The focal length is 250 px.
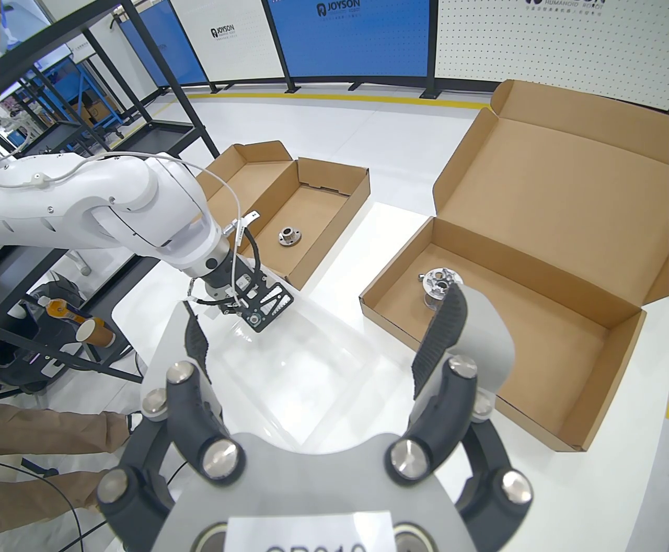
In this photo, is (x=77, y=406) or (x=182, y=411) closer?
(x=182, y=411)

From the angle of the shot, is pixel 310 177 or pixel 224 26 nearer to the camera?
pixel 310 177

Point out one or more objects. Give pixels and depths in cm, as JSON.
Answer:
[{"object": "black rack", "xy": [162, 138], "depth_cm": 76.0}]

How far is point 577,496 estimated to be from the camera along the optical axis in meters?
0.26

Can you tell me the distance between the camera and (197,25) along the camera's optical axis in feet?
7.10

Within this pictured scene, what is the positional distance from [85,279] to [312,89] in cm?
224.9

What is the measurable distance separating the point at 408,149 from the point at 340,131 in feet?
1.71

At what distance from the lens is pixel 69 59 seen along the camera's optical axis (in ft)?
7.00

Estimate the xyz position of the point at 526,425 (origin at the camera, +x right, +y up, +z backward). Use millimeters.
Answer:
(241, -177, -287)

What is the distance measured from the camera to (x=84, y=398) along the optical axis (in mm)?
1154

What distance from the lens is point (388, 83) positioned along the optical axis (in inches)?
69.77

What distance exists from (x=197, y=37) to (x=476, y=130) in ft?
10.41

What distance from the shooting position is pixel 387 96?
179.1 cm

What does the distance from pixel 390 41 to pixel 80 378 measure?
2656 mm

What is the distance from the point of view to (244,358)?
0.46 m

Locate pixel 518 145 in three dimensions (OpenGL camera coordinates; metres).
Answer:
(0.326, 0.222, -0.399)

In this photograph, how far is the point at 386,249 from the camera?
1.678 ft

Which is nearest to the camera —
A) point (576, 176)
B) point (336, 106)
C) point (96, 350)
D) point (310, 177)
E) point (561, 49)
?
point (576, 176)
